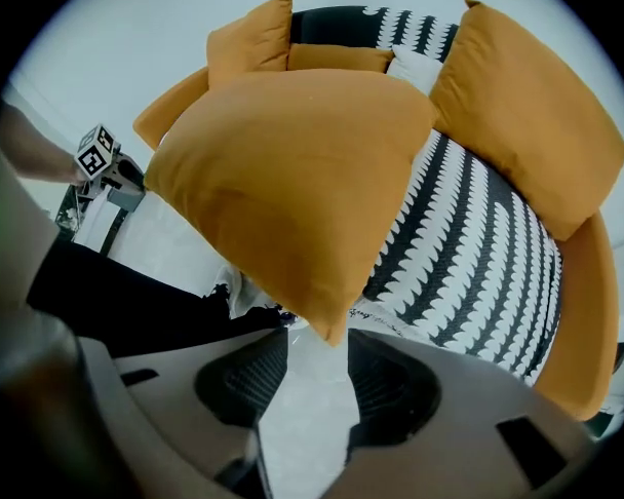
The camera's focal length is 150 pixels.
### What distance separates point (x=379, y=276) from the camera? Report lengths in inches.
7.6

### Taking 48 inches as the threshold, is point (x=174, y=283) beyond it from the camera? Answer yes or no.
No

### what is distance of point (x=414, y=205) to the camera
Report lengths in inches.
7.9

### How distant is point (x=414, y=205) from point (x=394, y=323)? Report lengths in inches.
7.0

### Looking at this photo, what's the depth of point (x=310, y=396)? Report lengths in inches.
10.3

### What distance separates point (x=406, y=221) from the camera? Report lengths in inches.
7.8

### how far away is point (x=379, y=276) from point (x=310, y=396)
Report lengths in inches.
12.2

